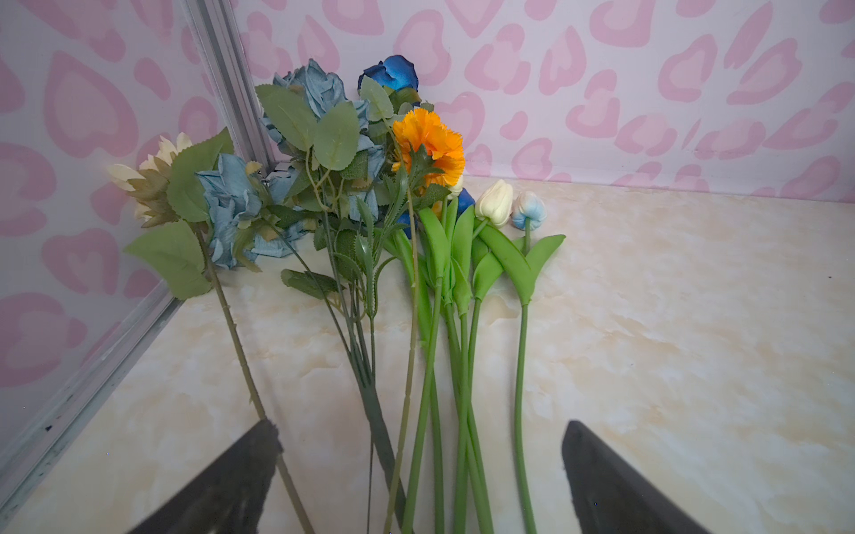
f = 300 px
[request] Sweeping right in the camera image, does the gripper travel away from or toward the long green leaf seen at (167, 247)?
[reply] Away from
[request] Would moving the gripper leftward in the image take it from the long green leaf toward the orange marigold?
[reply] No
